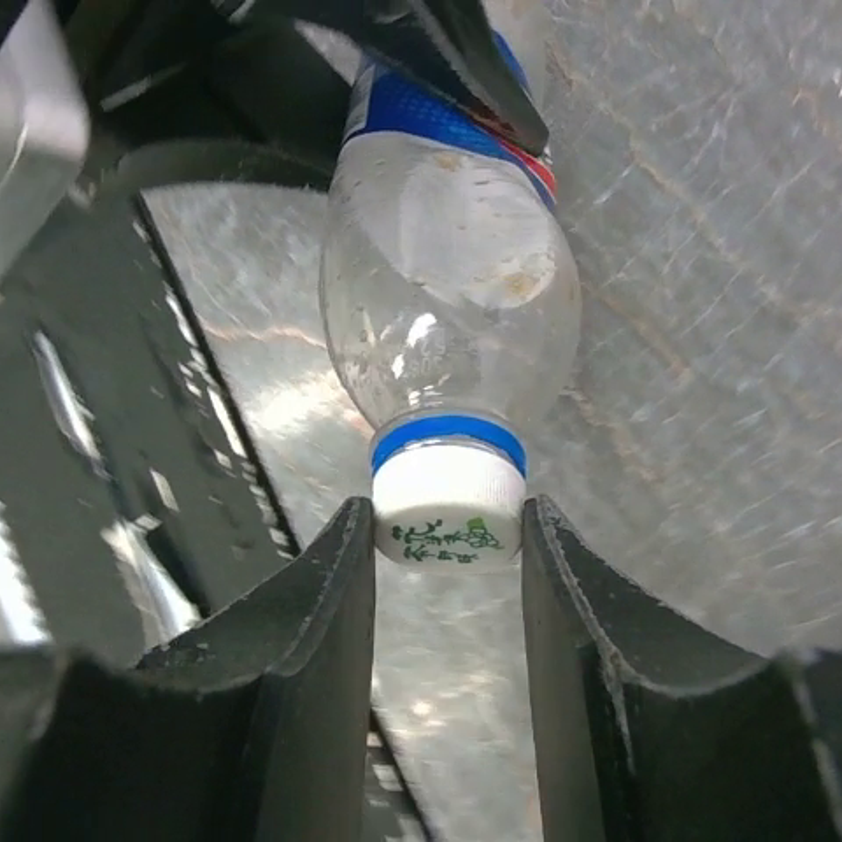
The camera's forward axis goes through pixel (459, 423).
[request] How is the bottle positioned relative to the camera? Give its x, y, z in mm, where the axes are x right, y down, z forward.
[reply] (-2, -26, 159)
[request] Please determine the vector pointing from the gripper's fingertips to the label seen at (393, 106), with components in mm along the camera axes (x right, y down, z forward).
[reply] (-15, -95, 37)
